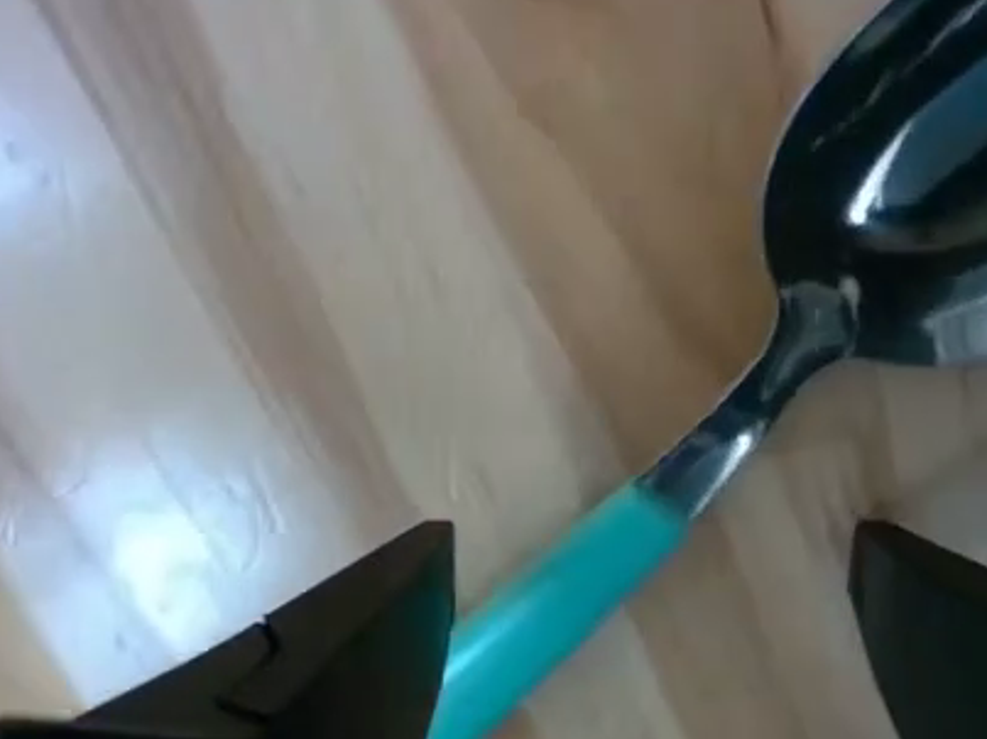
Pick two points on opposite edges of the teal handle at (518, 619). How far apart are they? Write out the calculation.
True size ≈ 1.4 cm
Edge pixels: (495, 596), (560, 663)
Apparent size = sqrt((560 - 495)^2 + (663 - 596)^2) = 93 px
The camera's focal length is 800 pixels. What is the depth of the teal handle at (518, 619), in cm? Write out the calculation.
Depth = focal length * true size / apparent size = 800 * 1.4 / 93 = 12.0 cm
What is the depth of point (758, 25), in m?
0.082
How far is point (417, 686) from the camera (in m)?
0.089
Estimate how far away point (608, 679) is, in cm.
13.6
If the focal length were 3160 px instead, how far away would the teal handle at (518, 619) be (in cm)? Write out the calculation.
Depth = focal length * true size / apparent size = 3160 * 1.4 / 93 = 47.6 cm
